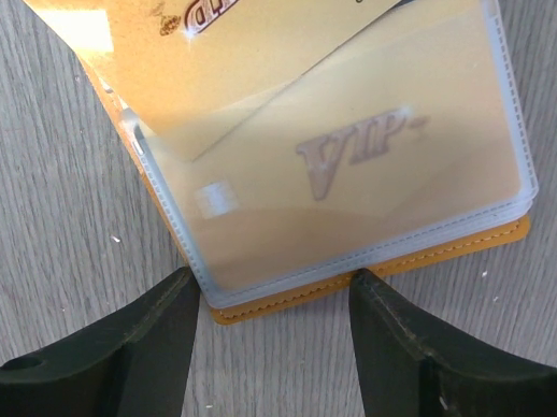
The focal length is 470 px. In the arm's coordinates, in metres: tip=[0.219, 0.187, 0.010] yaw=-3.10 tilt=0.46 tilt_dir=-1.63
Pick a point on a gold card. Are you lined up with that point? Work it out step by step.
Gold card: pixel (199, 31)
Where the gripper would land: (271, 276)
Error right in the picture ≈ -0.016 m
Error up in the picture ≈ 0.073 m
Picture right, in the arm's axes = (cos(yaw), sin(yaw)) = (cos(-3.10), sin(-3.10)) = (-0.999, -0.042)
Picture up, in the arm's axes = (-sin(yaw), cos(yaw)) = (0.042, -0.999)
Move = error right × picture right + error up × picture up = -0.016 × (-0.999, -0.042) + 0.073 × (0.042, -0.999) = (0.019, -0.072) m
Target = tip + move = (0.219, 0.187) + (0.019, -0.072) = (0.238, 0.115) m
Length of the move = √(0.019² + (-0.072)²) = 0.074 m
Lined up (within 0.02 m)? 0.074 ≥ 0.02, so no
